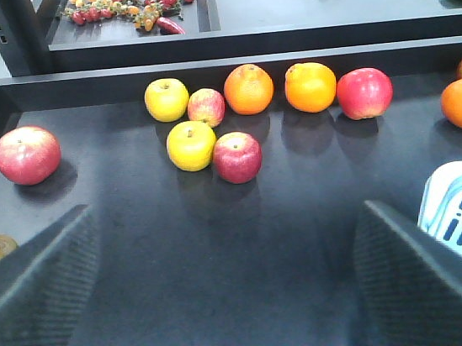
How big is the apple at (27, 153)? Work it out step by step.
Physical size ≈ 9.3 cm
Opposite edges: (6, 132), (49, 175)
Size in pixels = √((49 − 6)² + (175 − 132)²) = 61 px
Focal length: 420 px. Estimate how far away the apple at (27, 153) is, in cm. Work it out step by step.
Depth = focal length × physical size ÷ size in pixels = 420 × 9.3 ÷ 61 = 64.0 cm
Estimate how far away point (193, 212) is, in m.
0.623
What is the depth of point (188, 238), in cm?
59.0
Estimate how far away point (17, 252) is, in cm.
8.8
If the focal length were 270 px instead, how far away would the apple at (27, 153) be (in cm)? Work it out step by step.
Depth = focal length × physical size ÷ size in pixels = 270 × 9.3 ÷ 61 = 41.2 cm
